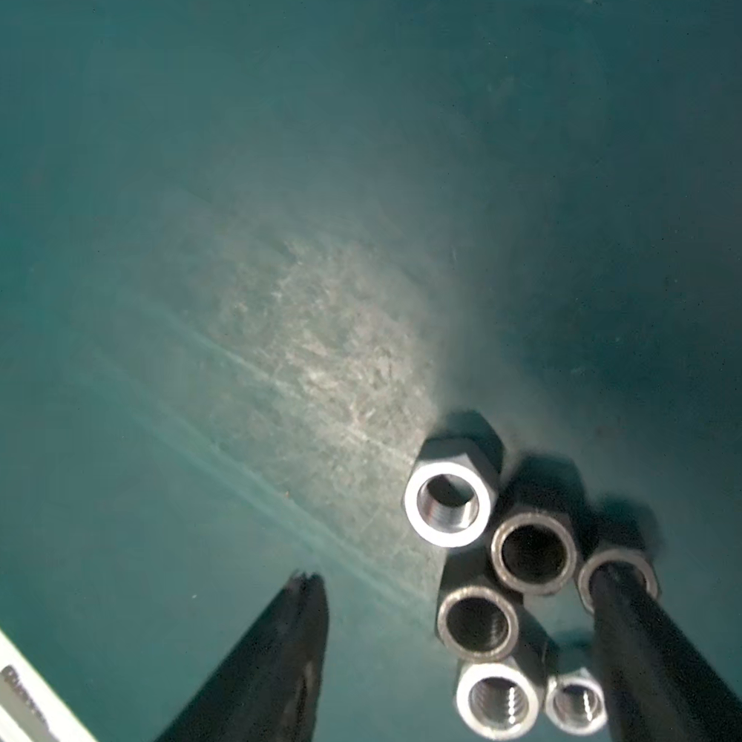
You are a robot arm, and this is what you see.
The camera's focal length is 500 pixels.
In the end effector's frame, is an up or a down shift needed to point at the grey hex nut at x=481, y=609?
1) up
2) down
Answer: 2) down
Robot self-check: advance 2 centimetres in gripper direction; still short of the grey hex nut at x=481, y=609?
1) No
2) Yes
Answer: 2) Yes
